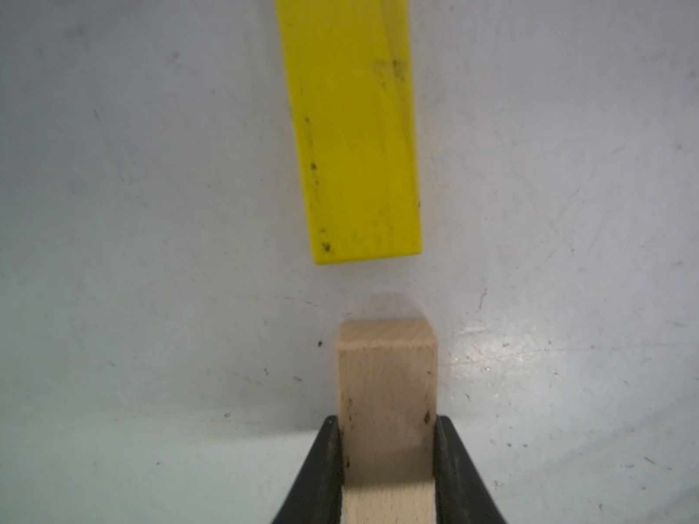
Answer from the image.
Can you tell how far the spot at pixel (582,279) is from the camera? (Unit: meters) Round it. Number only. 0.08
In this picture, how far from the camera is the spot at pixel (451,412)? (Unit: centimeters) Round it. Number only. 10
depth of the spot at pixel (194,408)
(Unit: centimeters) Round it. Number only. 10
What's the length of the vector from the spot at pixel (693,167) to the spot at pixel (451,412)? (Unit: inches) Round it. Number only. 4
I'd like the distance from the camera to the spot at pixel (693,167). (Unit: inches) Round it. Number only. 3
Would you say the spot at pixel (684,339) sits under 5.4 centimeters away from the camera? no
